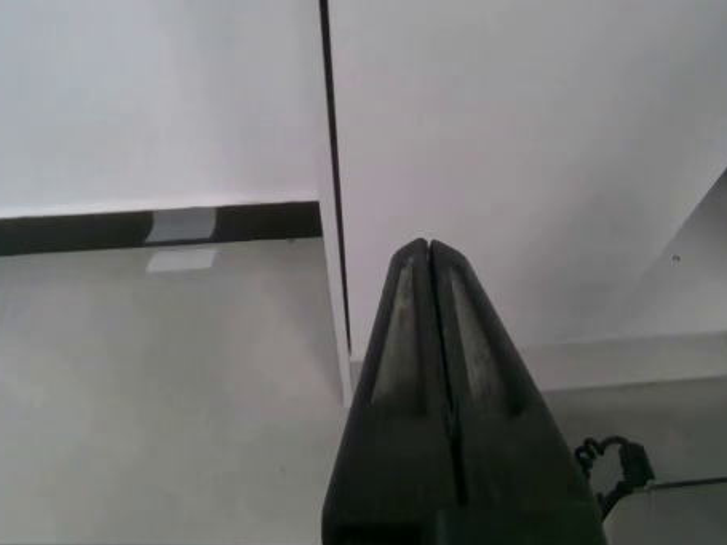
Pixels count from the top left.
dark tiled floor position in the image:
Dark tiled floor not visible.
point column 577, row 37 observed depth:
21.3 centimetres.
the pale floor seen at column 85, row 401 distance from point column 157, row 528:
14.6 centimetres.
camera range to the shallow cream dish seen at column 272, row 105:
No shallow cream dish in this image.
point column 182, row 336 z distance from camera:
55.6 centimetres.
